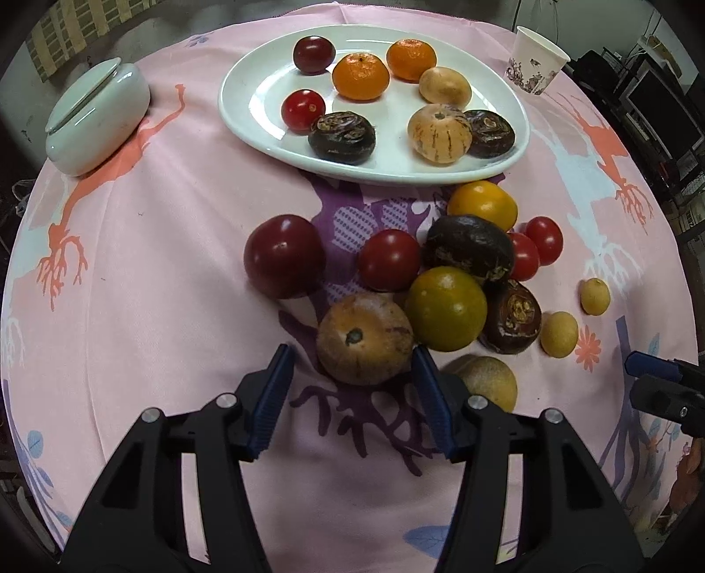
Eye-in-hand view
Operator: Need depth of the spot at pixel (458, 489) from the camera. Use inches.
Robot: Around 4.3 inches
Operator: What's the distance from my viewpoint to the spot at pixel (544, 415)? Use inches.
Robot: Around 2.4 inches
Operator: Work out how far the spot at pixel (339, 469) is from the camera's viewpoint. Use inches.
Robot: Around 4.4 inches
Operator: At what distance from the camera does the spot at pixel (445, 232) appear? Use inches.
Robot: Around 4.7 inches
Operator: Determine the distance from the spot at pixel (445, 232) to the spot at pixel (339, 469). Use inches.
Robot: Around 5.0 inches
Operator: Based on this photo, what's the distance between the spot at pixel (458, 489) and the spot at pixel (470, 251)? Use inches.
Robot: Around 5.1 inches
